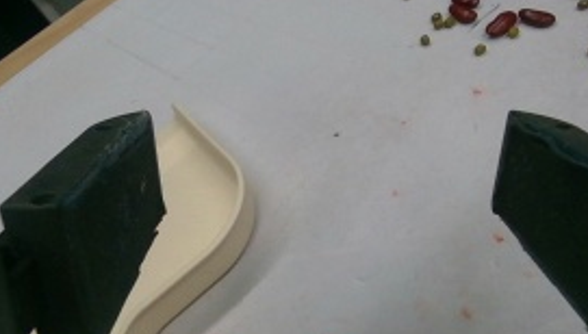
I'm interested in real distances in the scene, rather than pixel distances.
Point (144, 24) and point (404, 285) sit about 28.0 cm from each other.
The depth of point (144, 24) is 34.9 cm.
The distance from the camera to point (382, 81) is 22.6 cm.
The camera sees point (430, 63) at a depth of 22.2 cm.
Along the optical axis, point (545, 72) is offset behind point (404, 285) by 3.7 cm.
The range from the camera to point (567, 274) is 8.5 cm.
The z-distance from the camera to point (235, 174) is 19.4 cm.
